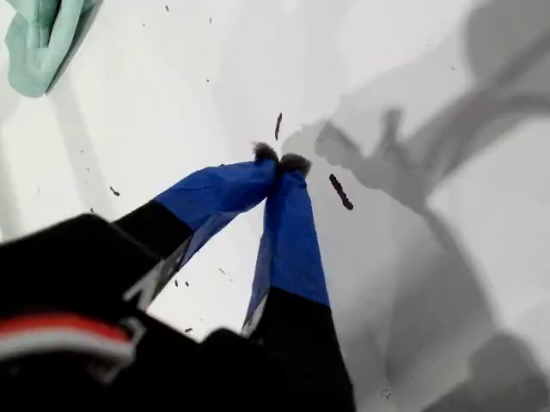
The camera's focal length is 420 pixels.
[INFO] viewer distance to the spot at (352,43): 15 cm
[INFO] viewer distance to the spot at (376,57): 15 cm
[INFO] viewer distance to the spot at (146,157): 23 cm
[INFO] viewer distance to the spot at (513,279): 13 cm
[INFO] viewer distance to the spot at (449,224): 14 cm
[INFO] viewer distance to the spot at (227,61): 18 cm
